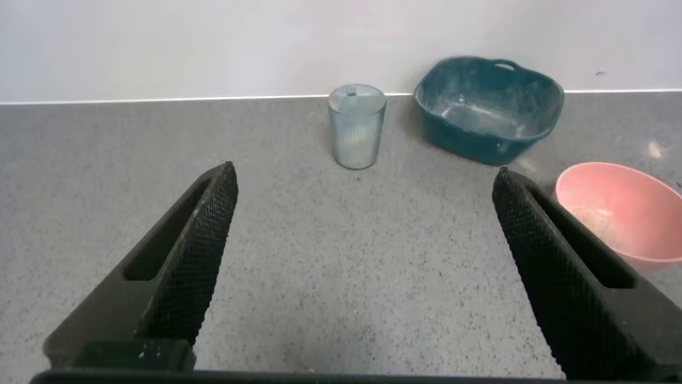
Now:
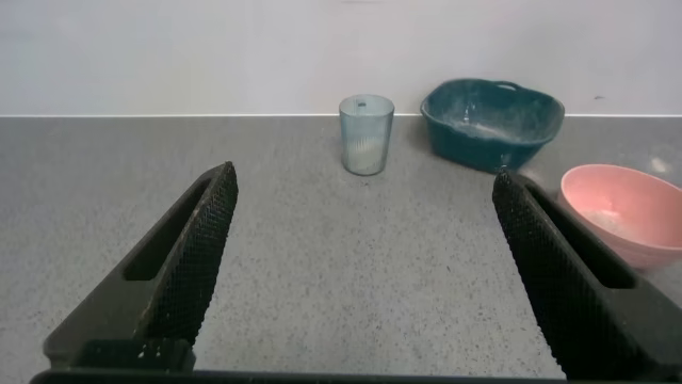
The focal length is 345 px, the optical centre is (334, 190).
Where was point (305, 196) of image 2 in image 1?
[296, 195]
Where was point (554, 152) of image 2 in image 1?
[551, 136]
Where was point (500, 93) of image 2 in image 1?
[497, 72]
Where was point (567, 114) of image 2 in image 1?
[567, 92]
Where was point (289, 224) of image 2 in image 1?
[280, 228]
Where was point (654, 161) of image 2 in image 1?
[651, 145]
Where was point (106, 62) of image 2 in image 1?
[72, 45]
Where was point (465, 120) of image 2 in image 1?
[460, 101]
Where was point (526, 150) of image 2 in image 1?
[524, 144]
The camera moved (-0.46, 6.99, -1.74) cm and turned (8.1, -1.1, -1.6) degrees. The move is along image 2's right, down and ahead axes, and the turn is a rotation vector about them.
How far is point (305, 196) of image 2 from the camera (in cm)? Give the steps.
In image 1: (296, 195)
Lens distortion: small
With the camera's turn undone = (296, 195) rotated by (-8.1, 1.1, 1.6) degrees = (301, 243)
Parallax in y = 243 − 196 = 47 px
Pixels from centre = 243 − 190 = 53 px
Depth = (focal length × move down − pixels from centre × move ahead) ÷ parallax = (345 × 6.99 − 53 × (-1.74)) ÷ 47 = (2411.55 − (-92.22)) ÷ 47 = 2503.77 ÷ 47 = 53.3 cm
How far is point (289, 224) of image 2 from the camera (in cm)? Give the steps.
In image 1: (280, 228)
Lens distortion: small
With the camera's turn undone = (280, 228) rotated by (-8.1, 1.1, 1.6) degrees = (284, 277)
Parallax in y = 277 − 224 = 53 px
Pixels from centre = 277 − 190 = 87 px
Depth = (focal length × move down − pixels from centre × move ahead) ÷ parallax = (345 × 6.99 − 87 × (-1.74)) ÷ 53 = (2411.55 − (-151.38)) ÷ 53 = 2562.93 ÷ 53 = 48.4 cm
